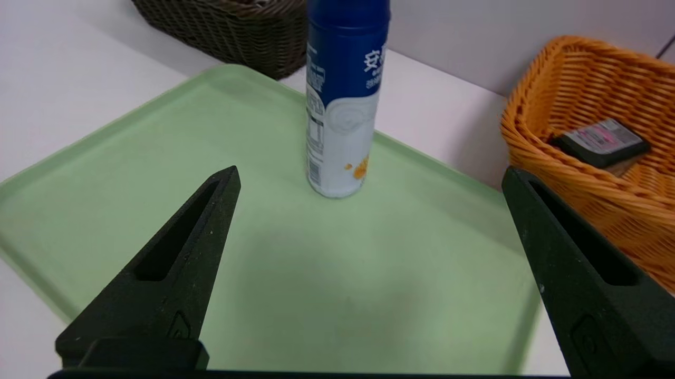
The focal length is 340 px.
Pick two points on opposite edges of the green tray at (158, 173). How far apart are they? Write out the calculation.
Physical span ≈ 40.7 cm
Edge pixels: (47, 158), (537, 323)
Apparent span = √((537 - 47)² + (323 - 158)²) = 517 px
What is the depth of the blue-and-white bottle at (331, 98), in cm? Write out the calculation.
Physical span ≈ 4.7 cm
Edge pixels: (306, 98), (378, 99)
Apparent span = √((378 - 306)² + (99 - 98)²) = 72 px
Depth = focal length × physical span / apparent span = 340 × 4.7 / 72 = 22.2 cm
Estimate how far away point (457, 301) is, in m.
0.243
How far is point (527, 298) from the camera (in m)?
0.248
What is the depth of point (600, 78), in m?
0.324
